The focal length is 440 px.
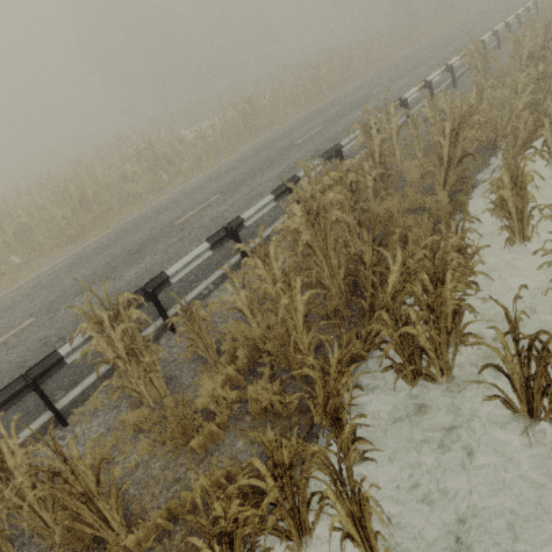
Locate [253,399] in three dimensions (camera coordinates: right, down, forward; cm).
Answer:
(-25, 144, 548)

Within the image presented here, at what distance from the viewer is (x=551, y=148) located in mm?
8251

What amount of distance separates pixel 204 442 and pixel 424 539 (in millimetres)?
2481

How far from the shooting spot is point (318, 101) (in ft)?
75.3

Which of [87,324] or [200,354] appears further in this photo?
[200,354]

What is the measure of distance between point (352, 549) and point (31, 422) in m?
4.94

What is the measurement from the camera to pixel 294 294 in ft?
17.9

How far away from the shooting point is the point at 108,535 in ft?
15.2

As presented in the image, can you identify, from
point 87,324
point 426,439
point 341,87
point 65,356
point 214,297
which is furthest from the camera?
point 341,87

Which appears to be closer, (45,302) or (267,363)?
(267,363)

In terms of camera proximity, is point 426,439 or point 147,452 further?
point 147,452

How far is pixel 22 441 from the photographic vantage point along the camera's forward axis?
6.57 meters

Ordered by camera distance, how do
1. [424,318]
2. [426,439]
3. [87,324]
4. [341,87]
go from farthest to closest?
[341,87] > [87,324] > [426,439] > [424,318]

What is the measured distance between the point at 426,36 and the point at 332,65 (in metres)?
12.8

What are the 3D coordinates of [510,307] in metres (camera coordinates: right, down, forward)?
(3.38, 0.43, 6.14)

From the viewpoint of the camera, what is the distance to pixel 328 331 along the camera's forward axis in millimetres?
6319

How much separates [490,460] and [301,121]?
16976 mm

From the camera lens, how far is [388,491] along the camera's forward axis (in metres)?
4.67

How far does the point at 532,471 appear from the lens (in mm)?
4293

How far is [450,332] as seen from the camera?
490 centimetres

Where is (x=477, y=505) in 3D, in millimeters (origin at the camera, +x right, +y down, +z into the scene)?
(1907, 2114, 4241)
